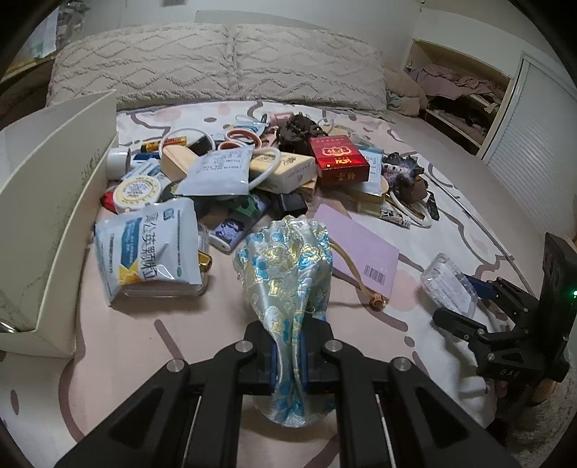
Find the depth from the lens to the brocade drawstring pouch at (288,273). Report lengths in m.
0.101
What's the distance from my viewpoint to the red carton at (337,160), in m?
0.226
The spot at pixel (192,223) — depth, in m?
0.147
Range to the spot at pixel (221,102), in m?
0.383
